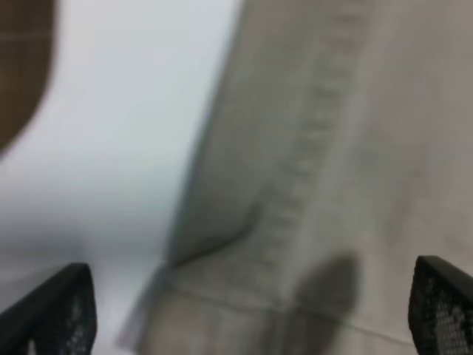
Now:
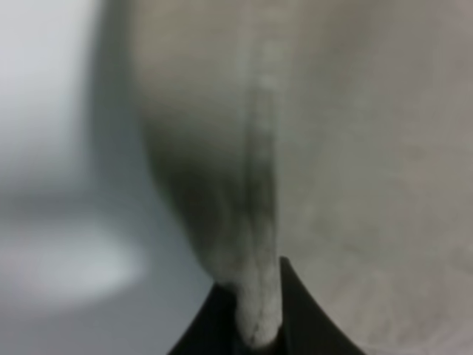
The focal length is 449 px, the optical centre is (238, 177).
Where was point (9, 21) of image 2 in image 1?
[160, 57]
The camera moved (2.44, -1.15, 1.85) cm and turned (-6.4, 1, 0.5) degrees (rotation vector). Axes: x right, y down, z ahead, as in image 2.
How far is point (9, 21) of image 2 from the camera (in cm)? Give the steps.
Same point in image 1: (160, 57)
Lens distortion: small
Corrected for the turn = (160, 57) rotated by (6.4, -1, -0.5) degrees = (148, 2)
Shift in x = 148 - 9 = 139 px
Pixels from centre = 148 - 238 = -90 px
Depth = (focal length · move right - pixels from centre · move ahead) / shift = (449 · 2.44 - (-90) · 1.85) / 139 = (1095.56 - (-166.5)) / 139 = 1262.06 / 139 = 9.1 cm
